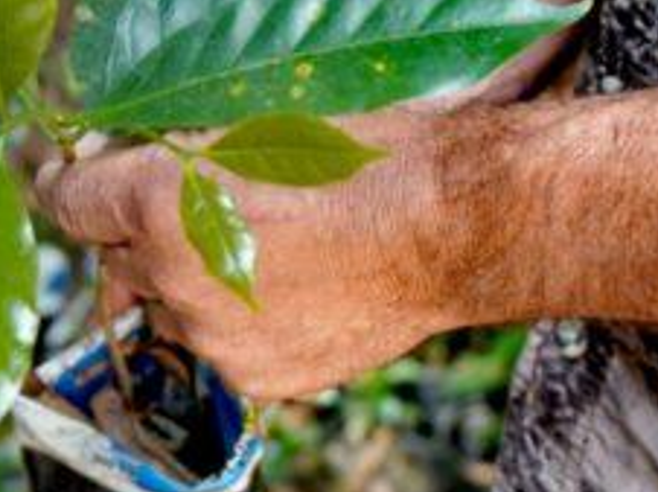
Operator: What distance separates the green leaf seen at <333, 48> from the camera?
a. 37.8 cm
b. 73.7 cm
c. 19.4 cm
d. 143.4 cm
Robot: b
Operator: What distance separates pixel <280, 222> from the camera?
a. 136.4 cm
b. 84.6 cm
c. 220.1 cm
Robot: b
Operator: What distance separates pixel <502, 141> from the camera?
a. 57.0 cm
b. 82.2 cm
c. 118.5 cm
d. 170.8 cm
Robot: b
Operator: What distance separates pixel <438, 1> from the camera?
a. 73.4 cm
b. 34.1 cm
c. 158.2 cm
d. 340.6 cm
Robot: a
